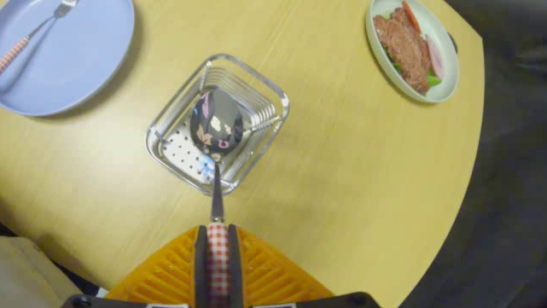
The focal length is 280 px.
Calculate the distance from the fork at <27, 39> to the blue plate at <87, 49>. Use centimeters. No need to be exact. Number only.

9

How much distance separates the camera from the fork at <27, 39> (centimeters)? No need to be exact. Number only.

20

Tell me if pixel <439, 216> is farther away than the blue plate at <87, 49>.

yes

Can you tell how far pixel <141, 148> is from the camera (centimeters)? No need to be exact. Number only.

27

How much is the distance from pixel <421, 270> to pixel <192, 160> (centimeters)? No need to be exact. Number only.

41

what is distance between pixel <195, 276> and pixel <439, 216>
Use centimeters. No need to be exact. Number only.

42

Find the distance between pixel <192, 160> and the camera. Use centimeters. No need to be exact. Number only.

27

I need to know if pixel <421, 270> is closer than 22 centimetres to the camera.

no

